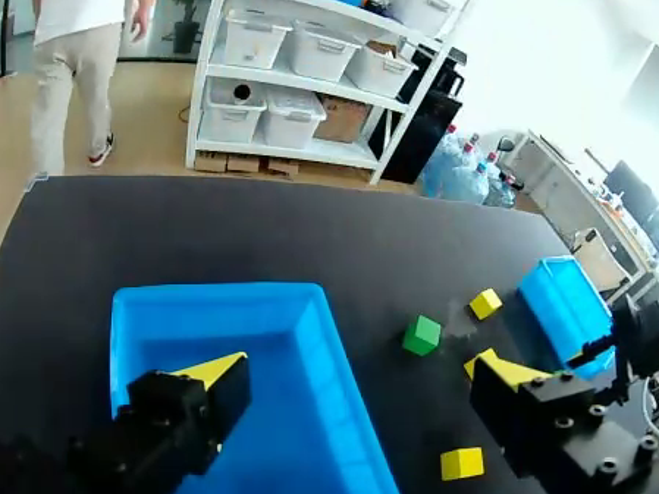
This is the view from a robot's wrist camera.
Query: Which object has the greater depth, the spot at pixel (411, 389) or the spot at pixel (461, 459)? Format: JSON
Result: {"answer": "spot at pixel (411, 389)"}
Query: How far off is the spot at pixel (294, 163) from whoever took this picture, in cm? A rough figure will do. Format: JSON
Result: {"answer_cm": 165}
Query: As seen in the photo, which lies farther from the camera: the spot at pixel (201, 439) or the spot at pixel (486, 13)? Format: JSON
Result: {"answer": "spot at pixel (486, 13)"}
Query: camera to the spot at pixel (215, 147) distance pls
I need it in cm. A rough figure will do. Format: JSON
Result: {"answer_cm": 142}
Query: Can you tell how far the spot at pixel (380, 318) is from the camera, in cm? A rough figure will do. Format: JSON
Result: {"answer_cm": 34}
